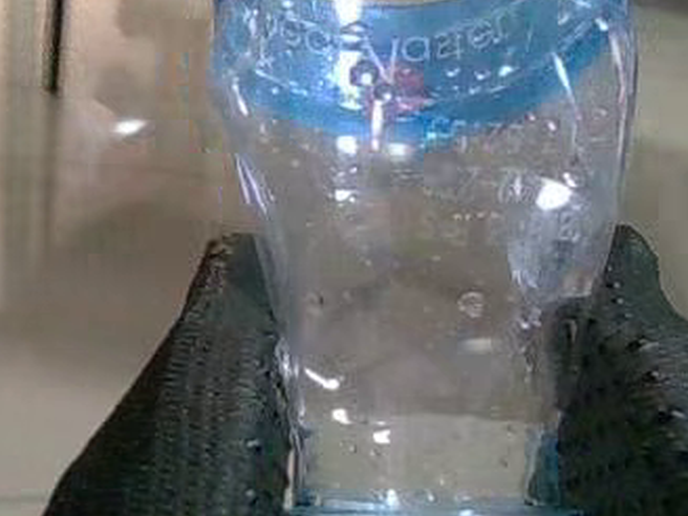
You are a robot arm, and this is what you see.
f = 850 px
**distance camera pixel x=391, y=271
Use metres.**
Estimated at 0.078 m.

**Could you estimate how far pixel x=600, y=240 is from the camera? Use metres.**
Roughly 0.080 m from the viewpoint.

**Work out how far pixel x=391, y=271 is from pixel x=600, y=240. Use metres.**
I get 0.020 m.

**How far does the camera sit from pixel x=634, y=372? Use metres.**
Around 0.070 m.

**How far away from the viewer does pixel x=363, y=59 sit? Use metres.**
0.081 m, roughly.

